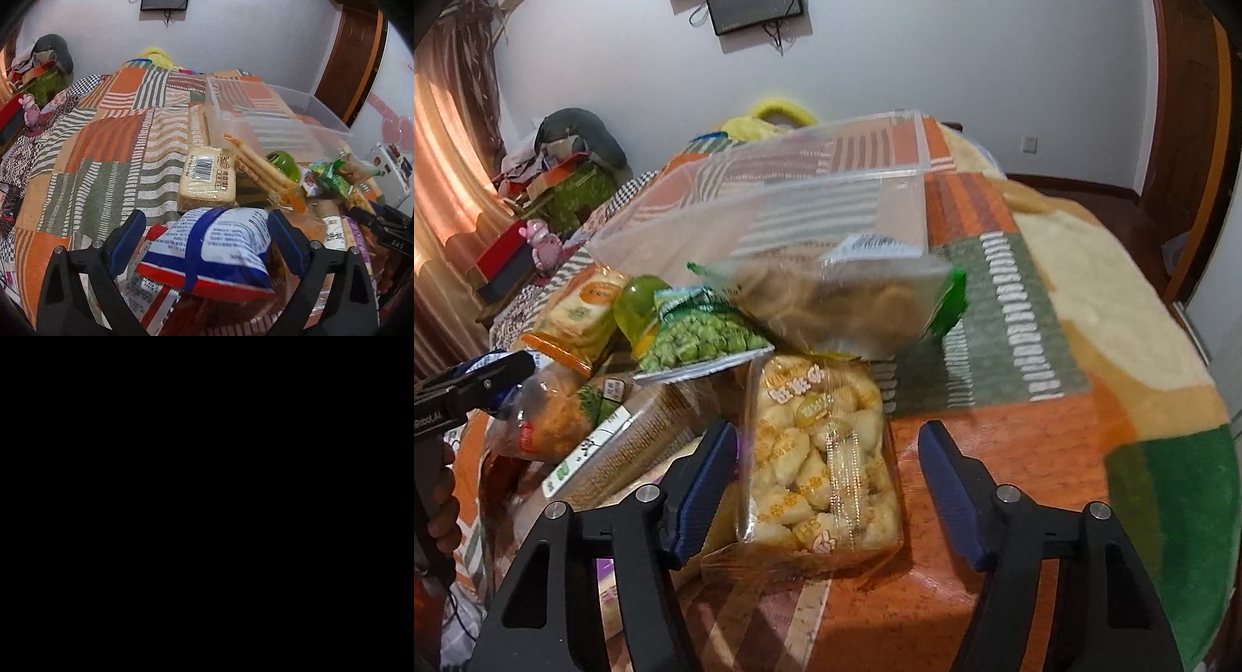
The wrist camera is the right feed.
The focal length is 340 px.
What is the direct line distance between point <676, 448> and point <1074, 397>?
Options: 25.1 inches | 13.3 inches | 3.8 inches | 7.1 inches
7.1 inches
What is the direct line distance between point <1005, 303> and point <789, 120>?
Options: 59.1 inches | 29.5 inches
59.1 inches
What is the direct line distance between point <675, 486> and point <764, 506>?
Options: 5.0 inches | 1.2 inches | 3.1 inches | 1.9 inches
1.2 inches
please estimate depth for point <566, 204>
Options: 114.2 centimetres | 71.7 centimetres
114.2 centimetres
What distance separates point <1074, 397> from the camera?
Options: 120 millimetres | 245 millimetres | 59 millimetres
120 millimetres
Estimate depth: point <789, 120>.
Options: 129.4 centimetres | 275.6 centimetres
129.4 centimetres
